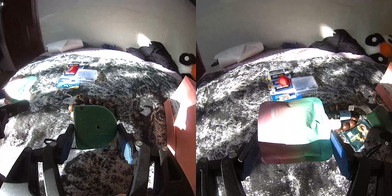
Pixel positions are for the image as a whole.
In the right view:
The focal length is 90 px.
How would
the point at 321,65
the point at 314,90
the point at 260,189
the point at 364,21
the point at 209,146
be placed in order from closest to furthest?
the point at 260,189 < the point at 209,146 < the point at 314,90 < the point at 321,65 < the point at 364,21

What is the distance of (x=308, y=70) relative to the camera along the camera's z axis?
38.9 cm

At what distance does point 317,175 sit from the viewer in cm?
16.0

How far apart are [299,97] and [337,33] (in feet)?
1.830

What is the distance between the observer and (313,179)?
155mm

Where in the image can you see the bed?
[221,105]

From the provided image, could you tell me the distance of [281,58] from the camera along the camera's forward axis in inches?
18.30

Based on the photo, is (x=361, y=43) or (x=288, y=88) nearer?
(x=288, y=88)

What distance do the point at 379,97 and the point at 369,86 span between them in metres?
0.062

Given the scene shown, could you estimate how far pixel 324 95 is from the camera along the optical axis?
303mm

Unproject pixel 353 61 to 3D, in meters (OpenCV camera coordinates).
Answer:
(0.309, -0.195, 0.482)

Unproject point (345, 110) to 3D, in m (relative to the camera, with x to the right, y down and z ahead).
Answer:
(0.127, 0.030, 0.244)

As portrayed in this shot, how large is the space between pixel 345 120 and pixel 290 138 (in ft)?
0.654

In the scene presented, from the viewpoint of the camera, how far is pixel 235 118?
244mm

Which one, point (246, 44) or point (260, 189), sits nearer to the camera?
point (260, 189)

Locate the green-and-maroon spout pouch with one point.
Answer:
(293, 129)

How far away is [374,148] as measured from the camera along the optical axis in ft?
0.601

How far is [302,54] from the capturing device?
1.621ft

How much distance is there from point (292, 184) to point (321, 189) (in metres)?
0.054
